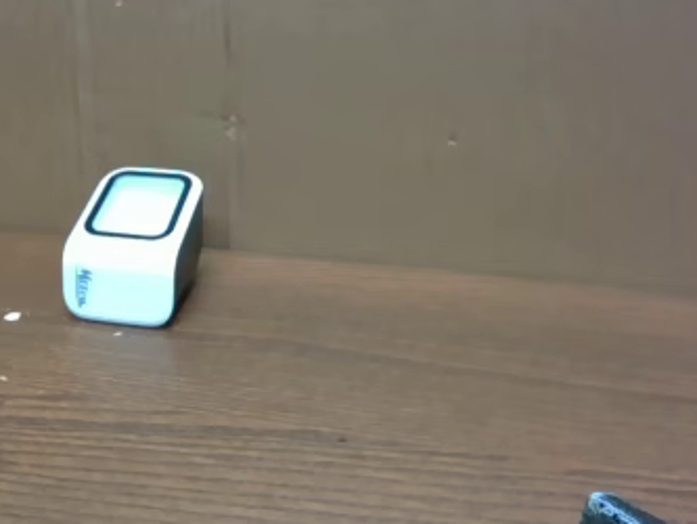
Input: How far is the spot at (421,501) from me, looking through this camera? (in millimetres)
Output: about 361mm
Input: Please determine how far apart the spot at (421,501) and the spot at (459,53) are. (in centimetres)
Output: about 36.5cm
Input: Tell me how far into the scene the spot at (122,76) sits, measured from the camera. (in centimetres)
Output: about 59.6cm
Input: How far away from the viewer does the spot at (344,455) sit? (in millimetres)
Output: about 388mm
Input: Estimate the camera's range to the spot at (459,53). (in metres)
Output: about 0.573m
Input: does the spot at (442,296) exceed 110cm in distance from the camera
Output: no
